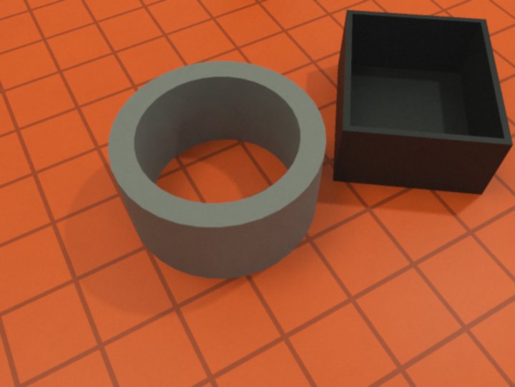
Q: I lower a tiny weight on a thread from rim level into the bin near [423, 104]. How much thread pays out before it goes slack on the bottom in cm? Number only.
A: 3.8
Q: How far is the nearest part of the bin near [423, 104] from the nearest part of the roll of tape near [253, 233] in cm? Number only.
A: 1.0
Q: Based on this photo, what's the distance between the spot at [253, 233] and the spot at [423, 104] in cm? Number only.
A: 15.2
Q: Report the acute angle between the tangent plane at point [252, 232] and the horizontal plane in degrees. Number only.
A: 90
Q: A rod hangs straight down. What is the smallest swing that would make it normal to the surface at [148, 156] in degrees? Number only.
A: 90
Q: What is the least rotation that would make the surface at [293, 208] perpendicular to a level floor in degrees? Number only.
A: 0
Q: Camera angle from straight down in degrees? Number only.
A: 35
